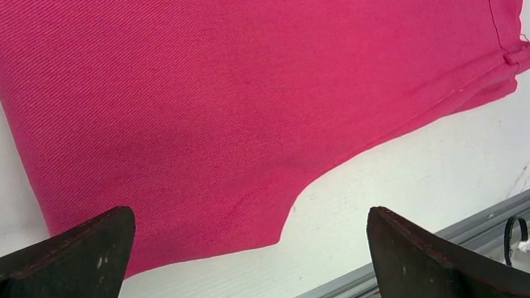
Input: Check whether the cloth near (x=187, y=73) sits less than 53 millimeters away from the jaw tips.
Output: No.
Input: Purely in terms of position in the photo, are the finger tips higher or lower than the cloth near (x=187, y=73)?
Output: Lower.
